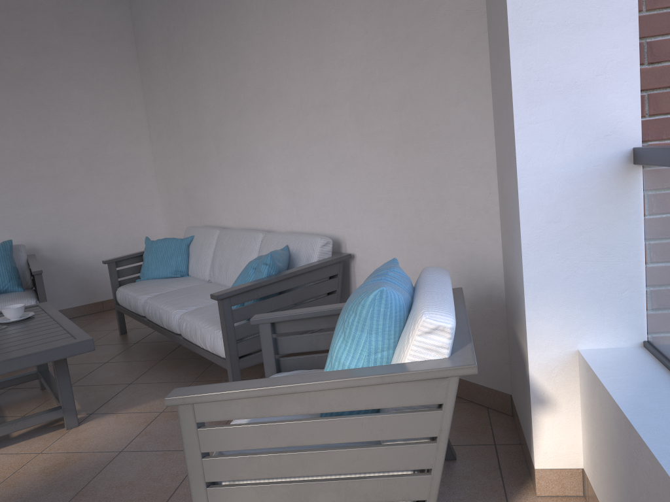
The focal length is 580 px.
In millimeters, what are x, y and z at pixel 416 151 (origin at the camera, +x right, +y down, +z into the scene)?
(375, -456, 2671)

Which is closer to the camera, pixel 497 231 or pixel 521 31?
pixel 521 31

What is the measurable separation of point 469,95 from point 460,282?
2.64 ft

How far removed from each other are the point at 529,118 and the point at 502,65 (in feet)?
0.92

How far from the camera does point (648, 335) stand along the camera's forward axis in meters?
1.75

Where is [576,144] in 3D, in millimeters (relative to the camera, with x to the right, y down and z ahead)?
(708, -312, 1704)

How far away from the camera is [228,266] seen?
390cm

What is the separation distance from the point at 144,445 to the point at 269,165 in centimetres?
192

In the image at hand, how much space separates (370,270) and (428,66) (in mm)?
1108

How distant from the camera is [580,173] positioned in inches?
67.5

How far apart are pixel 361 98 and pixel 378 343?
1694 mm

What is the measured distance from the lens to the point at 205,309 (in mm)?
3286

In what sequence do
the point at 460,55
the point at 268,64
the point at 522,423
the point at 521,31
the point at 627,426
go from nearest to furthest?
the point at 627,426 < the point at 521,31 < the point at 522,423 < the point at 460,55 < the point at 268,64

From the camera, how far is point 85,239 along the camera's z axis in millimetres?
5338

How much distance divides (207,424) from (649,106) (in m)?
2.22

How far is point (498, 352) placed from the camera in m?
2.48

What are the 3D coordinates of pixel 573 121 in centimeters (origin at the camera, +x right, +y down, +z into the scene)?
(70, -38, 169)

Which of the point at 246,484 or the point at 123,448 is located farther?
the point at 123,448

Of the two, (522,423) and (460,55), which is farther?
(460,55)

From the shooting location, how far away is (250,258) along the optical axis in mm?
3697

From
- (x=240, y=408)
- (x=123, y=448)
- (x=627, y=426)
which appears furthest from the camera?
(x=123, y=448)

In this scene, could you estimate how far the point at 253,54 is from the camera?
12.2 feet

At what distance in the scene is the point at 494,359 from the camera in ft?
8.22
